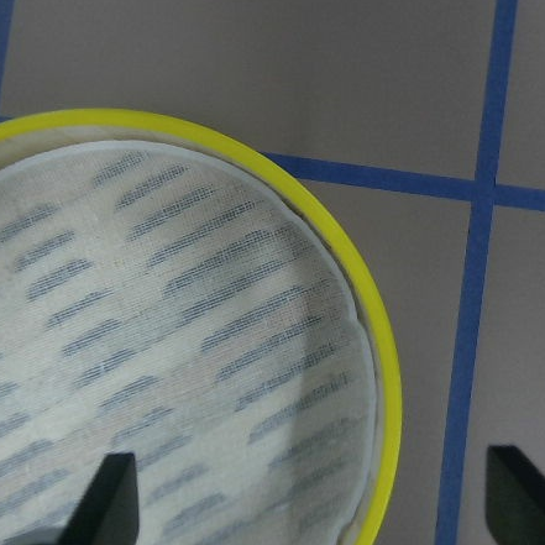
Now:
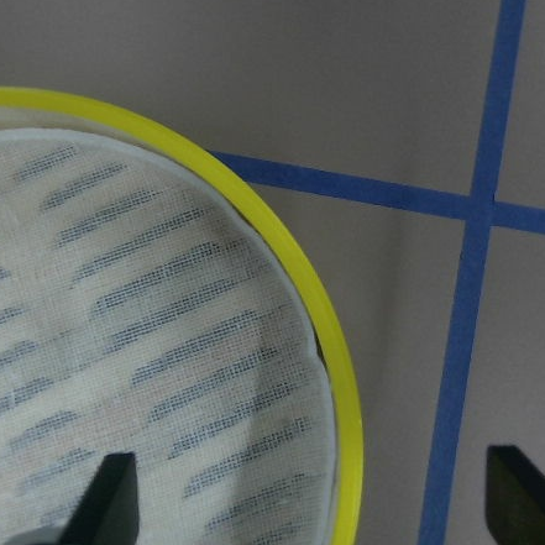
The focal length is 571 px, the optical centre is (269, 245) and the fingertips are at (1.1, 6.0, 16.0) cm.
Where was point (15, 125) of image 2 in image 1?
[92, 139]
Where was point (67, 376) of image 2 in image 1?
[147, 347]
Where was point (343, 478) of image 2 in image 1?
[388, 414]
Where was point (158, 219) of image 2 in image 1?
[216, 212]
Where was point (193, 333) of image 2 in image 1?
[251, 306]
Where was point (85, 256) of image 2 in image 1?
[157, 246]
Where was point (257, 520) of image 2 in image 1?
[311, 458]
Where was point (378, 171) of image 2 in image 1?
[396, 162]
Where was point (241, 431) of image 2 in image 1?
[295, 386]
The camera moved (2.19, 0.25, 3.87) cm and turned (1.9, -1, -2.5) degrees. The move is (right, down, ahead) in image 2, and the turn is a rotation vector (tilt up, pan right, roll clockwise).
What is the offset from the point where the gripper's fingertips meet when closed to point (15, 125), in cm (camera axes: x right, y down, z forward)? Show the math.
In image 1: (92, 139)
Lens distortion: small
Corrected for the turn = (92, 139) rotated by (-1.9, 1, 2.5) degrees = (108, 152)
Parallax in x = 108 - 15 = 93 px
Pixels from centre = 108 - 269 = -161 px
Depth = (focal length * move right - pixels from centre * move ahead) / parallax = (571 * 2.19 - (-161) * 3.87) / 93 = (1250.49 - (-623.07)) / 93 = 1873.56 / 93 = 20.1 cm
Right of the camera = (x - centre x) * depth / focal length = (15 - 269) * 20.1 / 571 = -8.9 cm
Down from the camera = (y - centre y) * depth / focal length = (125 - 245) * 20.1 / 571 = -4.2 cm
Offset = (right, down, depth) - fingertips = (-8.9, -4.2, 20.1) - (1.1, 6.0, 16.0) = (-10.0, -10.2, 4.1) cm
Between the fingers? no
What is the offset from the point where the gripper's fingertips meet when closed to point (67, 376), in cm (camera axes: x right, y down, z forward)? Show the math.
In image 1: (147, 347)
Lens distortion: small
Corrected for the turn = (147, 347) rotated by (-1.9, 1, 2.5) degrees = (152, 361)
Parallax in x = 152 - 67 = 85 px
Pixels from centre = 152 - 269 = -117 px
Depth = (focal length * move right - pixels from centre * move ahead) / parallax = (571 * 2.19 - (-117) * 3.87) / 85 = (1250.49 - (-452.79)) / 85 = 1703.28 / 85 = 20.0 cm
Right of the camera = (x - centre x) * depth / focal length = (67 - 269) * 20.0 / 571 = -7.1 cm
Down from the camera = (y - centre y) * depth / focal length = (376 - 245) * 20.0 / 571 = 4.6 cm
Offset = (right, down, depth) - fingertips = (-7.1, 4.6, 20.0) - (1.1, 6.0, 16.0) = (-8.2, -1.4, 4.0) cm
Between the fingers? no
